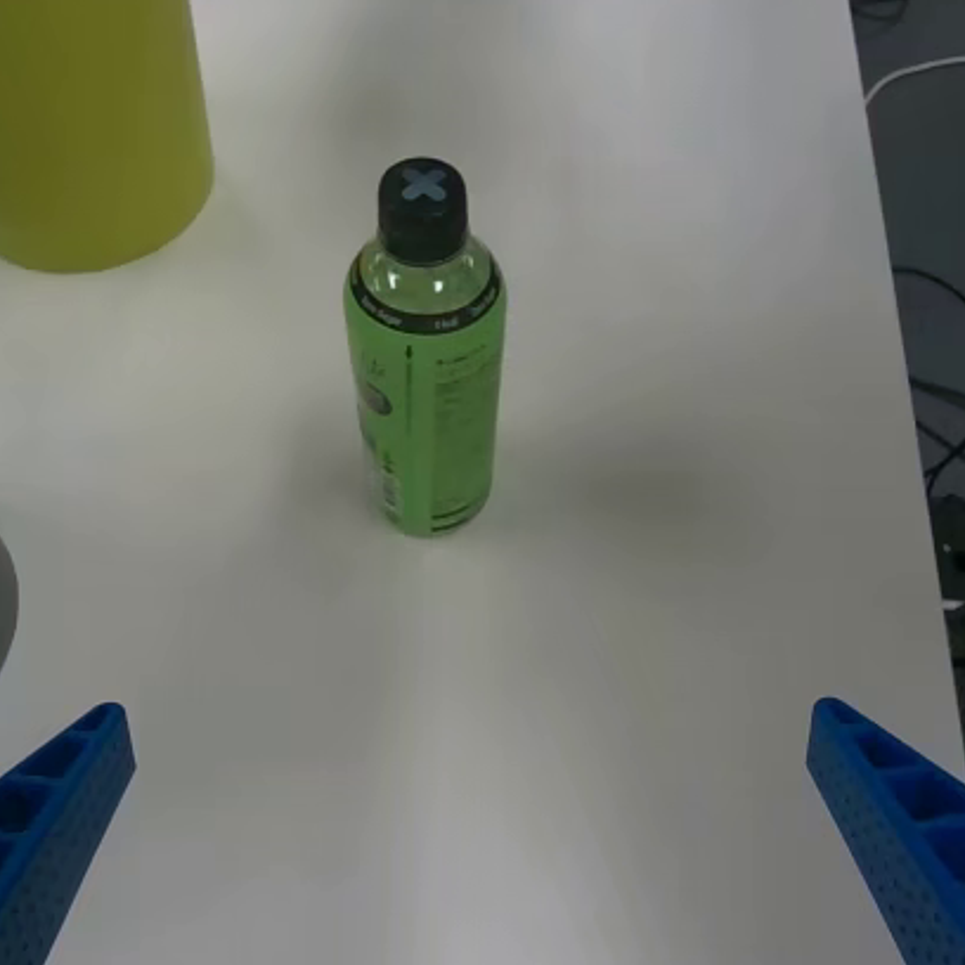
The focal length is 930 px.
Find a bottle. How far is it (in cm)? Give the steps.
Position in the image: (422, 313)
Endpoints: (352, 354), (502, 339)
Size in pixels = √((502 - 352)² + (354 - 339)²) = 151 px
Actual size ≈ 5.8 cm
Distance from the camera = focal length × actual size / size in pixels = 930 × 5.8 / 151 = 35.7 cm
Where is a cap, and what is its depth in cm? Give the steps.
Position in the image: (415, 209)
Endpoints: (423, 159), (423, 263)
Size in pixels = 263 - 159 = 104 px
Actual size ≈ 3.5 cm
Distance from the camera = focal length × actual size / size in pixels = 930 × 3.5 / 104 = 31.3 cm
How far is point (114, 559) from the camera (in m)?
0.461
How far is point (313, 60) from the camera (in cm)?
66.5
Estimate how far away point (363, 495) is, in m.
0.483
